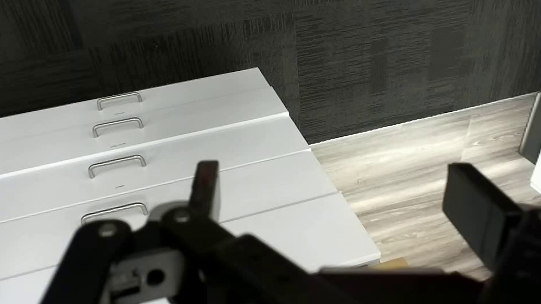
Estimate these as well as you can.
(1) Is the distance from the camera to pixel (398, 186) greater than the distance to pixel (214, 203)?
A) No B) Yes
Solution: B
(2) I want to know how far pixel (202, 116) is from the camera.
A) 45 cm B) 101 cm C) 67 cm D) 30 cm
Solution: B
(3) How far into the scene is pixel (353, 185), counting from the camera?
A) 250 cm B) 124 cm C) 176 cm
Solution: C
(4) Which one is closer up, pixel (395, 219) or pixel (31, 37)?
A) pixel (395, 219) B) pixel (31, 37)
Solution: B
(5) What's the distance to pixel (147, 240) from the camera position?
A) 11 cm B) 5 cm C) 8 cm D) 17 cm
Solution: A
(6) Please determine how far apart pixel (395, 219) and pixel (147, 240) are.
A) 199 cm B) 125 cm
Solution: A
